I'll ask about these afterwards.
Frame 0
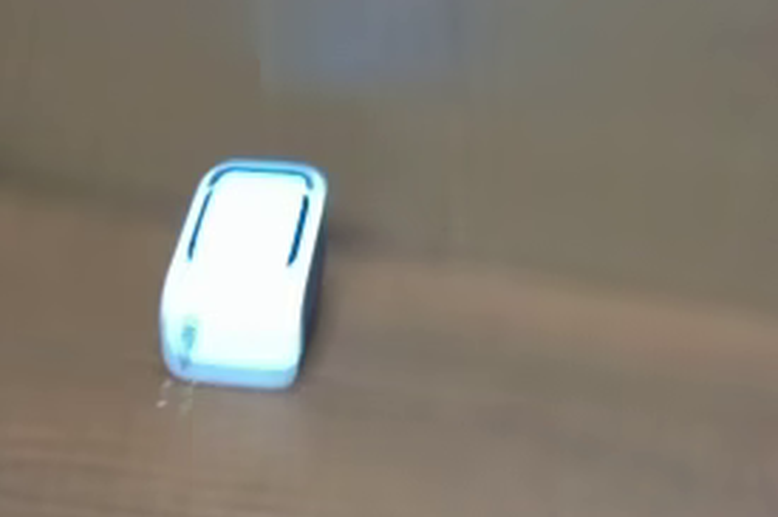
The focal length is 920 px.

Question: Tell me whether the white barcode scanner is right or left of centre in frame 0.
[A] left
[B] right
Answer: A

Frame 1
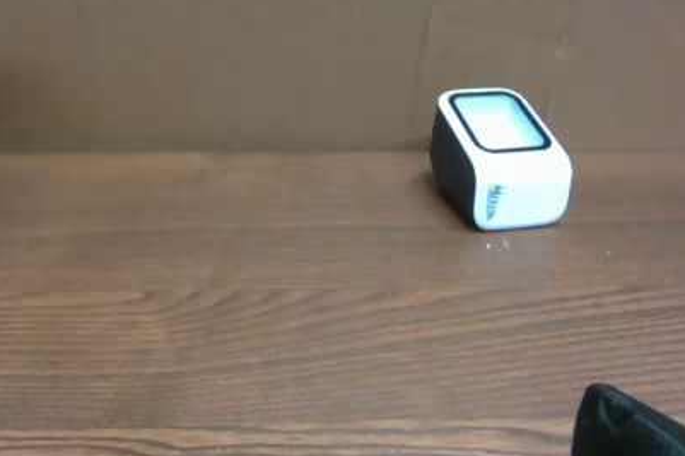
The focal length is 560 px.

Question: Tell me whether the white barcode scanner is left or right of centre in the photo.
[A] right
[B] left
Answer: A

